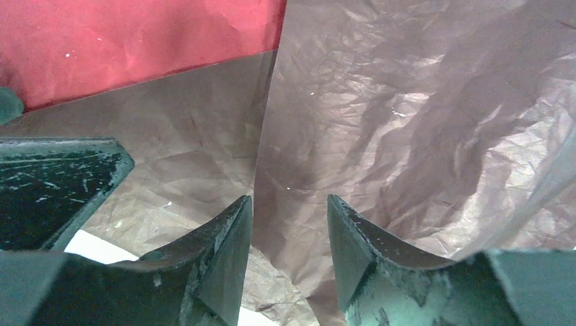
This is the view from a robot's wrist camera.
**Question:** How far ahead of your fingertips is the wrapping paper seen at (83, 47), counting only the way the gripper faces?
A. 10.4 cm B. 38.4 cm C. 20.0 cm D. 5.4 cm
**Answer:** D

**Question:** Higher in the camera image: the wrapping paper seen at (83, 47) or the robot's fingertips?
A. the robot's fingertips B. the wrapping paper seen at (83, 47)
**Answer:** B

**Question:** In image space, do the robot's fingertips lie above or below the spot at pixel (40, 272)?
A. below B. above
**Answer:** B

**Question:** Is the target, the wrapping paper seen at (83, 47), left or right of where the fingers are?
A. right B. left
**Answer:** B

